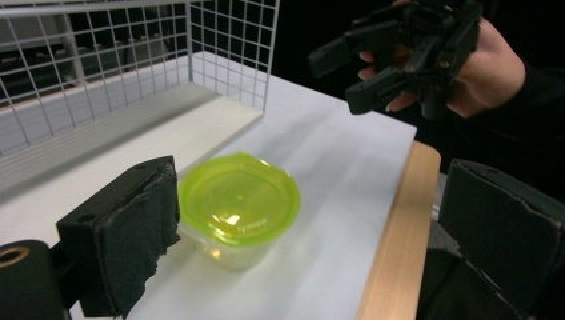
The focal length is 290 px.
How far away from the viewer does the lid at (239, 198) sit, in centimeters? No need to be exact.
26cm.
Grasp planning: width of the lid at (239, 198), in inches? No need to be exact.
4in.
